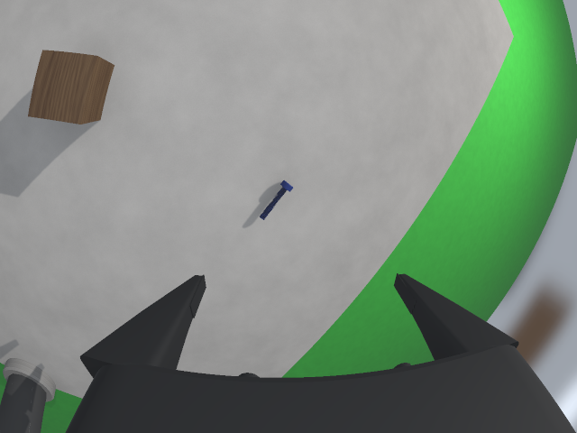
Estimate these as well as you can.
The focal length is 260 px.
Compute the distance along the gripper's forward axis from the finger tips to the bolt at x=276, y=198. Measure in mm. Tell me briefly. 131 mm from the fingertips.
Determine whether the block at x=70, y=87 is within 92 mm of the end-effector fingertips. Nope
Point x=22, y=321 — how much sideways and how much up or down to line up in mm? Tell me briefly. About 321 mm to the left and 111 mm down.
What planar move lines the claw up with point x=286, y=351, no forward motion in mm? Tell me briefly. 5 mm to the left and 235 mm down should do it.
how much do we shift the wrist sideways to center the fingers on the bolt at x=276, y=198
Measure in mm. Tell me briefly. For the bolt at x=276, y=198: 14 mm to the left.
